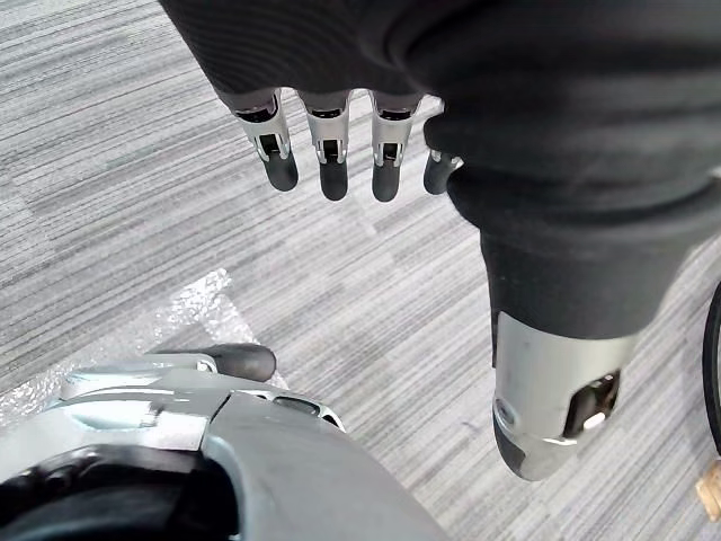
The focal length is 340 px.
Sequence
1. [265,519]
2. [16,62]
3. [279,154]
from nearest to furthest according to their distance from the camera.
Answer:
[265,519]
[279,154]
[16,62]

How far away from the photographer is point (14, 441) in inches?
5.23

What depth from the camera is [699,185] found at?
0.051m

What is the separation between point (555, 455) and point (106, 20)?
2.453 ft

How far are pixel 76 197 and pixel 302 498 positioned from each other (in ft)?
1.894

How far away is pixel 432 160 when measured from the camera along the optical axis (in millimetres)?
169

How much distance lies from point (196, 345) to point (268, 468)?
0.462m

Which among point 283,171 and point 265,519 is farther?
point 283,171

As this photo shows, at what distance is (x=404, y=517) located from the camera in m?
0.098

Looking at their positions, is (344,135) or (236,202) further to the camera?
(236,202)

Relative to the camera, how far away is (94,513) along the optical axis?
0.112 metres

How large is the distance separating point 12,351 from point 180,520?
0.524 metres

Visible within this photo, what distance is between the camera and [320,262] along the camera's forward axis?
0.570 metres

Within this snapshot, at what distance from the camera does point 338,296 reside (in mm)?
576

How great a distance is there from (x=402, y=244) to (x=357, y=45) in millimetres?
552

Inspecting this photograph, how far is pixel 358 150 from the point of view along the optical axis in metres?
0.608

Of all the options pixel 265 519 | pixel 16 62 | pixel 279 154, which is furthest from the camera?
pixel 16 62

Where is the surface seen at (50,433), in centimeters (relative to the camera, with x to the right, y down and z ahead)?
(-12.9, 6.1, 13.6)

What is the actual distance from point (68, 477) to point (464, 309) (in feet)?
1.963

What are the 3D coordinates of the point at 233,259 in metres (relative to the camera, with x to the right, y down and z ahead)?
(-0.212, -0.034, 0.530)

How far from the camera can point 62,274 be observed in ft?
1.529

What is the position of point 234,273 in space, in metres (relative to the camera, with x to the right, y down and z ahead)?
(-0.210, -0.013, 0.529)
